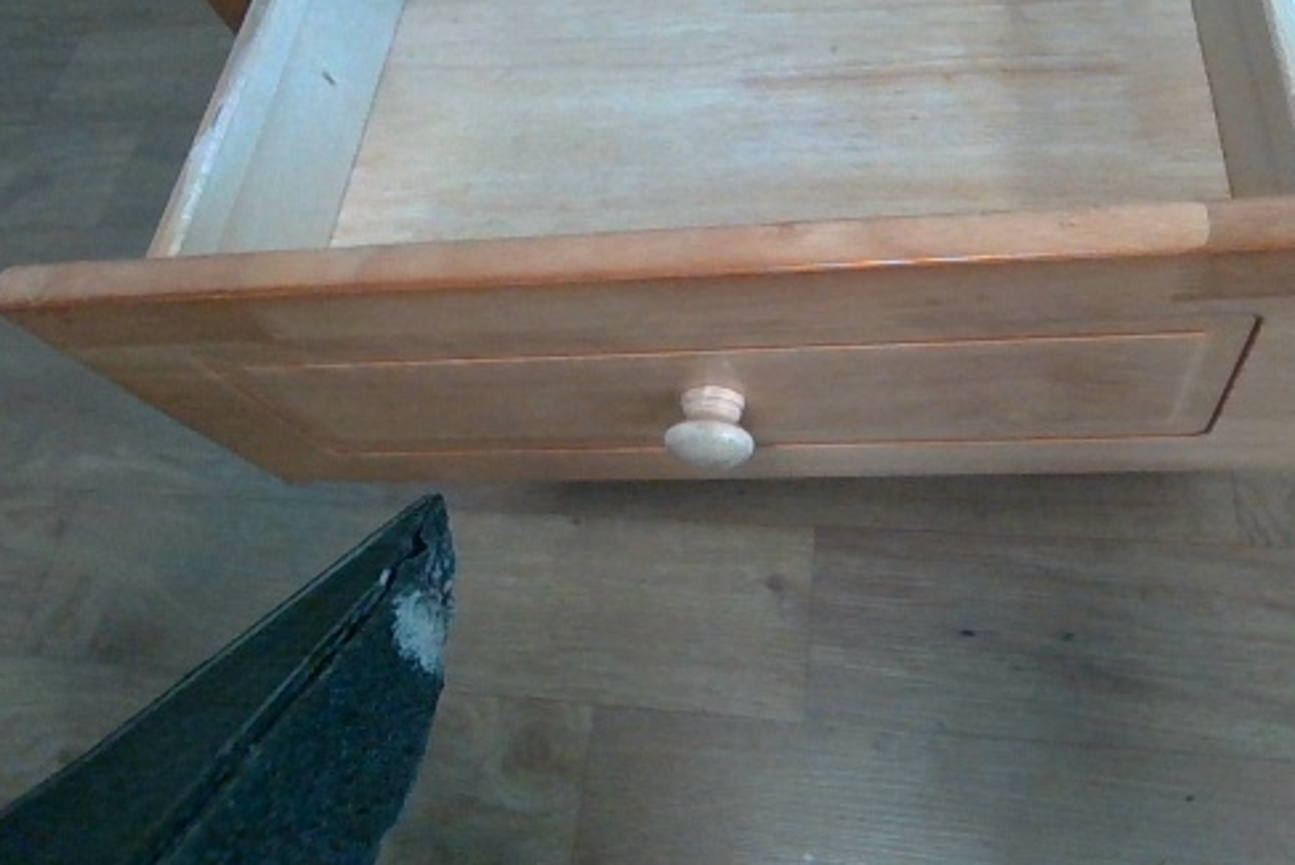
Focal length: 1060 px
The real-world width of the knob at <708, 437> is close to 1.9 centimeters.
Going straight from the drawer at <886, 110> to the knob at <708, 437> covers 16.0 centimeters.
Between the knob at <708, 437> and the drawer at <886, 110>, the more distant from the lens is the drawer.
